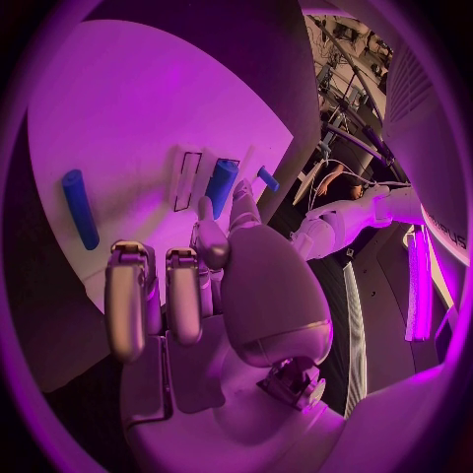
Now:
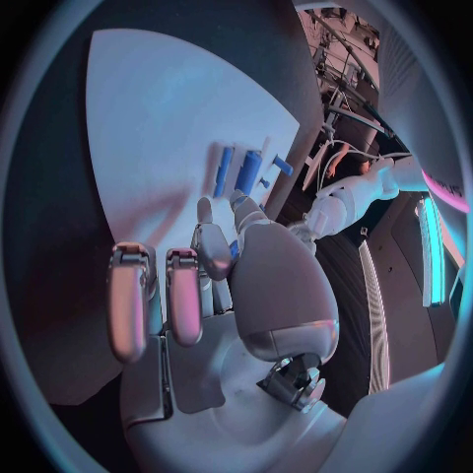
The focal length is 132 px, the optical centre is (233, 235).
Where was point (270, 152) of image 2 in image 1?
[254, 163]
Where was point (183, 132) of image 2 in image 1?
[133, 133]
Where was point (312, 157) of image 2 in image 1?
[306, 173]
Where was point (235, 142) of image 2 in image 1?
[205, 147]
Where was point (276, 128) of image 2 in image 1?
[264, 137]
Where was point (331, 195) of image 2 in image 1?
[321, 217]
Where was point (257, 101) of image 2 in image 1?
[239, 102]
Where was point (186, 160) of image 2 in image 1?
[139, 165]
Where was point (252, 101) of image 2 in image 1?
[232, 99]
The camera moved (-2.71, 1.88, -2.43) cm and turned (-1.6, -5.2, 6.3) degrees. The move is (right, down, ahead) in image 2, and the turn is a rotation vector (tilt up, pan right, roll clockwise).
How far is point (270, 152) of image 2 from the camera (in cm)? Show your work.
In image 1: (254, 163)
Lens distortion: too large to triangulate
Depth by eye ≈ 23.3 cm
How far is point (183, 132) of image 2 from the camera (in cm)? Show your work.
In image 1: (133, 133)
Lens distortion: too large to triangulate
Depth by eye ≈ 9.5 cm
